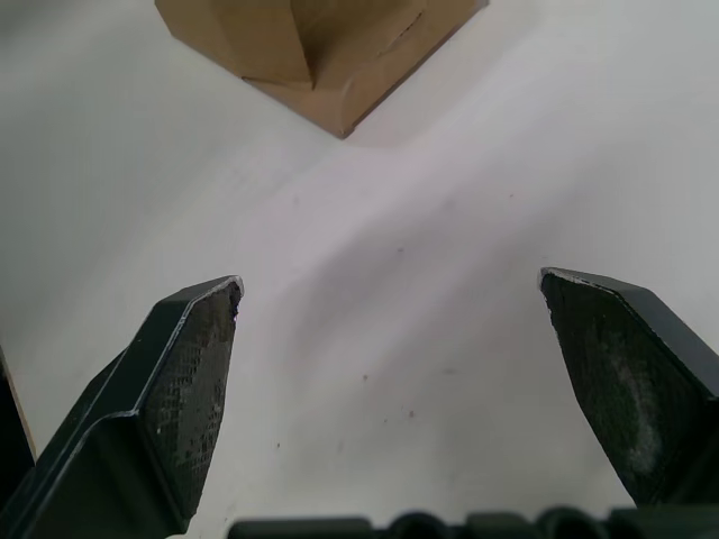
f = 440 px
What's the z-distance of the point at (220, 161) from the camera?
Answer: 17.9 cm
I'm trying to tell which is farther from the camera, the point at (520, 181) or the point at (163, 389).
Answer: The point at (520, 181)
Now find how far the point at (317, 193) is from the point at (163, 389).
Answer: 11.4 cm
camera to the point at (273, 122) distance pls
Answer: 18.7 cm
For this image, determine the depth of the point at (317, 193).
Answer: 16.7 cm
Find the distance between the point at (376, 38) and the camera.
Answer: 17.9 cm
How far is the point at (376, 38) away from the point at (520, 181)?
Answer: 8.4 cm
How far off is the point at (615, 322) from the point at (273, 122)?
Answer: 15.5 cm
